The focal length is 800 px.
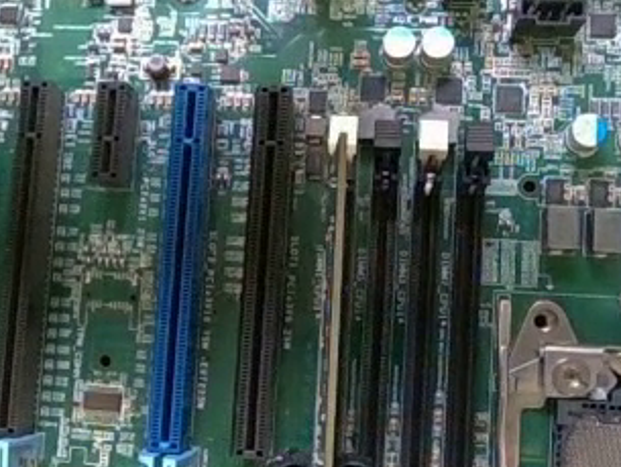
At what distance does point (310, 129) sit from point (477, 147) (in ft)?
0.143

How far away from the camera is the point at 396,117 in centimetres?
20.2

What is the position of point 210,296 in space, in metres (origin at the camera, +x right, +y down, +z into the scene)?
(-0.025, 0.016, 0.199)

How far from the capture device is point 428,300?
193mm

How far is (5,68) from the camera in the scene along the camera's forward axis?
0.211m

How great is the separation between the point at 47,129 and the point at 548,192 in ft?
0.411

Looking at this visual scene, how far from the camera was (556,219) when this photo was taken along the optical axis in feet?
0.631

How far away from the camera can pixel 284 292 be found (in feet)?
0.646

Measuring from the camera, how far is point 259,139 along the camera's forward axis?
0.642 ft

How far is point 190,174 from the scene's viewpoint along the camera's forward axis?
0.196m

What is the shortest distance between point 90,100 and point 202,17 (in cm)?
3.7

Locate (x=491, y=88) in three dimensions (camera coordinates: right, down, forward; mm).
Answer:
(44, -36, 202)

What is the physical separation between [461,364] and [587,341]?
3.0 cm

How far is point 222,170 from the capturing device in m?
0.204

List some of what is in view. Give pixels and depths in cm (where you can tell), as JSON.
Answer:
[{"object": "white latch", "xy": [343, 133], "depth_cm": 18.8}, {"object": "ram", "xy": [332, 335]}]
